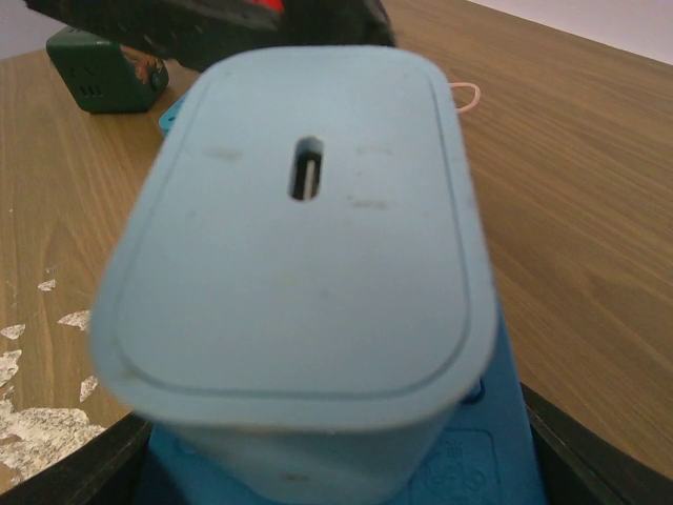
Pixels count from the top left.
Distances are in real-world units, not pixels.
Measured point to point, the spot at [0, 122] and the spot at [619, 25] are 52.2 centimeters apart.
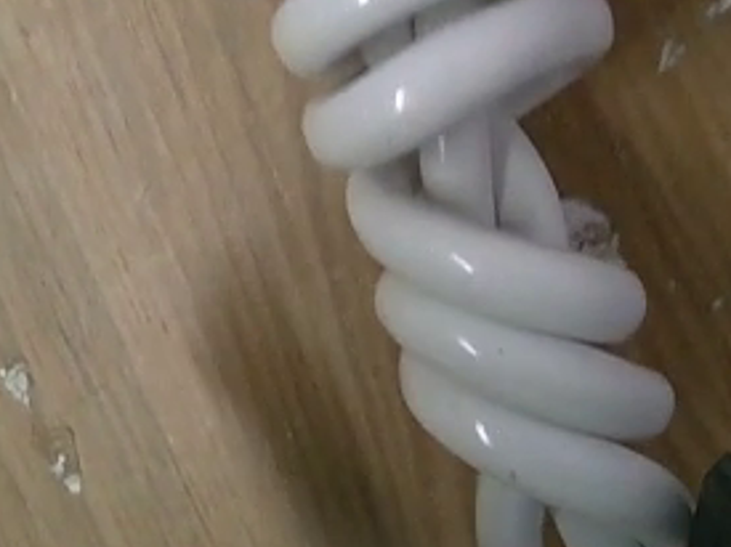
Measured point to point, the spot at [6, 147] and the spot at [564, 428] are 7.5 centimeters apart.
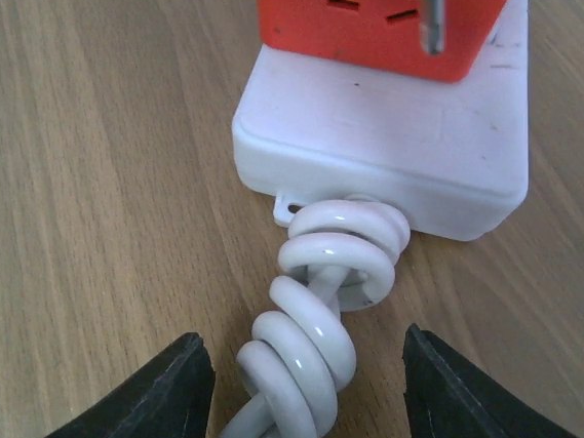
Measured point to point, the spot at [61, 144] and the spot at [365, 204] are 10.2 centimeters apart.
